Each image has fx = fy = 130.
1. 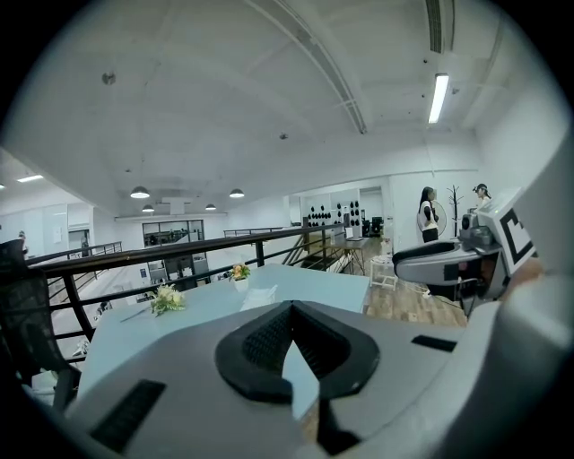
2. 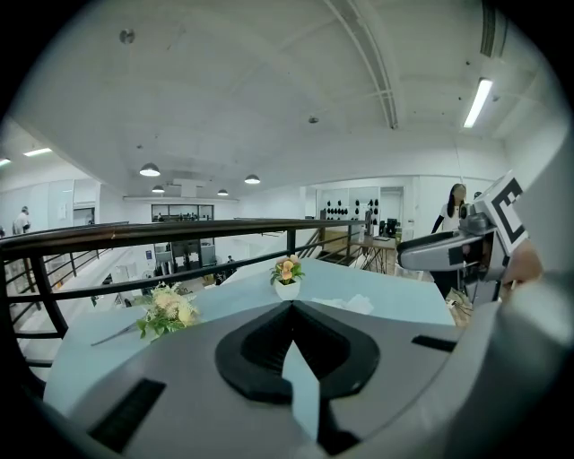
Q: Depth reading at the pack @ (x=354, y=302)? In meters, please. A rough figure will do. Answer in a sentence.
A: The pack @ (x=354, y=302) sits 0.3 metres from the camera.
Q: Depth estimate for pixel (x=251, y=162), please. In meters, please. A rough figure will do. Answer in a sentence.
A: The scene depth at pixel (x=251, y=162) is 4.6 metres.
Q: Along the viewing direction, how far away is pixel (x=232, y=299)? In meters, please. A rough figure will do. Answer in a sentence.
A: The estimated depth of pixel (x=232, y=299) from the camera is 0.4 metres.
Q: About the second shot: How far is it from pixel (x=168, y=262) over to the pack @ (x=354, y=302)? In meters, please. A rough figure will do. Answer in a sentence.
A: distance from pixel (x=168, y=262) to the pack @ (x=354, y=302) is roughly 7.1 metres
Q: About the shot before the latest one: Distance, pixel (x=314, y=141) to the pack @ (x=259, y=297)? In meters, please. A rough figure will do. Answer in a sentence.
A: The segment joining pixel (x=314, y=141) and the pack @ (x=259, y=297) has a length of 4.2 metres.
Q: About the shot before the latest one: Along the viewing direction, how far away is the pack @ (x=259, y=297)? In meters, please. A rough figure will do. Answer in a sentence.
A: Relative to the camera, the pack @ (x=259, y=297) sits at a depth of 0.5 metres.
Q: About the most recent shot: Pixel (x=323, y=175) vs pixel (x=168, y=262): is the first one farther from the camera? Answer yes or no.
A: No.
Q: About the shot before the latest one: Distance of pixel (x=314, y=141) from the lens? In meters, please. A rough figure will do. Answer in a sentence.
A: Relative to the camera, pixel (x=314, y=141) sits at a depth of 3.5 metres.
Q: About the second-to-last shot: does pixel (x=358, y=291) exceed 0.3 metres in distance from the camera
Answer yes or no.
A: Yes.
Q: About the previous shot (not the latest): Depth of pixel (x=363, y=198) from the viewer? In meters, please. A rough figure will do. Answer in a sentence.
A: The distance between the camera and pixel (x=363, y=198) comes out to 4.9 metres.
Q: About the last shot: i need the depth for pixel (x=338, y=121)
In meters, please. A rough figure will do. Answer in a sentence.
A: The distance from the camera to pixel (x=338, y=121) is 2.7 metres.
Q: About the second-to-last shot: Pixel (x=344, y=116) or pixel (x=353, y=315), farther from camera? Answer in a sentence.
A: Of pixel (x=344, y=116) and pixel (x=353, y=315), the one farther from the camera is pixel (x=344, y=116).
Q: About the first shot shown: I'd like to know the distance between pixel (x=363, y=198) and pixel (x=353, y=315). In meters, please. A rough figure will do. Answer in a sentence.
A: Measured point to point, pixel (x=363, y=198) and pixel (x=353, y=315) are 5.7 metres apart.
